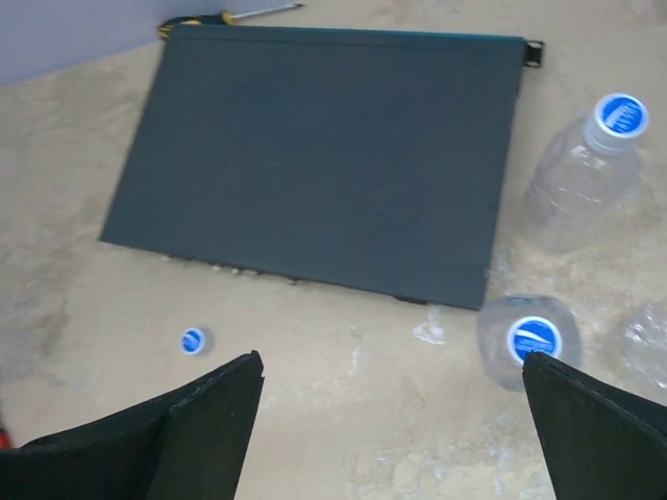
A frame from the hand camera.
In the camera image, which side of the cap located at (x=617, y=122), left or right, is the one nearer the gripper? left
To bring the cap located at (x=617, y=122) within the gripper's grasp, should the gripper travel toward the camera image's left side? no
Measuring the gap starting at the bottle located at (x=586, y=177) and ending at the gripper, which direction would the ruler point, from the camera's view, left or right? left
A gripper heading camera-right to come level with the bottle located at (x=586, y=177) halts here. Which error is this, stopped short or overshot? stopped short
